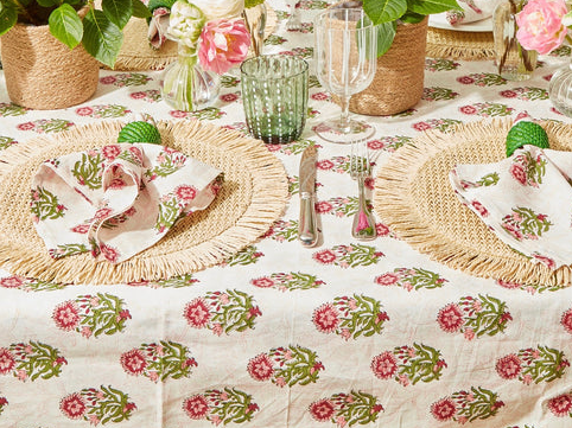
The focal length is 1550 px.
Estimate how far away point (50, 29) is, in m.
1.987
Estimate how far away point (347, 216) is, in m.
1.772
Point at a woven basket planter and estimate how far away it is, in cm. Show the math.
Position in the image: (45, 69)
Opposite edges: (0, 46), (94, 93)
Size in pixels = sqrt((94 - 0)^2 + (93 - 46)^2) = 105 px
True size ≈ 13.6 cm
Distance = focal length * true size / size in pixels = 1550 * 13.6 / 105 = 200.8 cm
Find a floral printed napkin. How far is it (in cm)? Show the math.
Position in the image: (118, 198)
Opposite edges: (32, 215), (217, 174)
Size in pixels = sqrt((217 - 32)^2 + (215 - 174)^2) = 189 px
True size ≈ 21.5 cm
Distance = focal length * true size / size in pixels = 1550 * 21.5 / 189 = 176.3 cm
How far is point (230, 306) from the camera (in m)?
1.630
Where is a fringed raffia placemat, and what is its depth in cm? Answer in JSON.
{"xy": [172, 256], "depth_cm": 169.6}
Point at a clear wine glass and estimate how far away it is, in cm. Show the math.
Position in the image: (344, 66)
Opposite edges: (344, 142), (348, 0)
Size in pixels = sqrt((348 - 344)^2 + (142 - 0)^2) = 142 px
True size ≈ 17.4 cm
Distance = focal length * true size / size in pixels = 1550 * 17.4 / 142 = 189.9 cm
